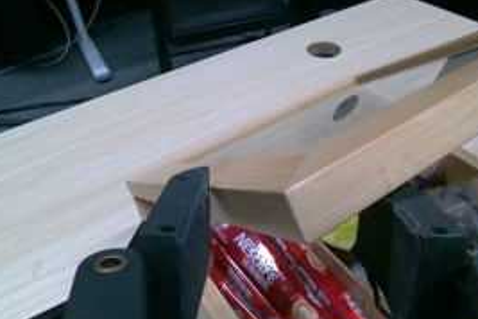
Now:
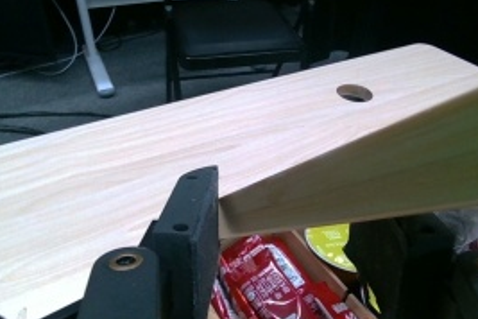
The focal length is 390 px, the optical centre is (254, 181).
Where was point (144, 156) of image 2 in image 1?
[130, 128]
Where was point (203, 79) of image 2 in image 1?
[195, 54]
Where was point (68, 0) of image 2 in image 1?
out of view
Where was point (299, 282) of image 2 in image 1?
hidden
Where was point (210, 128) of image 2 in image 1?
[189, 96]
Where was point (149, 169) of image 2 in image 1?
[135, 138]
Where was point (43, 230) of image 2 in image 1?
[48, 198]
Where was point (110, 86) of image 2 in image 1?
[105, 71]
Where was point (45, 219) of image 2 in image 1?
[49, 189]
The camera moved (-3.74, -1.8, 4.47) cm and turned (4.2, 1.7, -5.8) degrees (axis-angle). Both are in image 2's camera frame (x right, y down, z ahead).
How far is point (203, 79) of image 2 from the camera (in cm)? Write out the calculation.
Same point in image 1: (195, 54)
Lens distortion: small
With the camera's turn undone = (195, 54) rotated by (-4.2, -1.7, 5.8) degrees = (196, 79)
Shift in x = 196 − 203 = -7 px, too small to triangulate
Depth by eye ≈ 177.9 cm
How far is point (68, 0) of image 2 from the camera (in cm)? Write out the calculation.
Same point in image 1: out of view, so can't triangulate
Depth by eye ≈ 183.9 cm
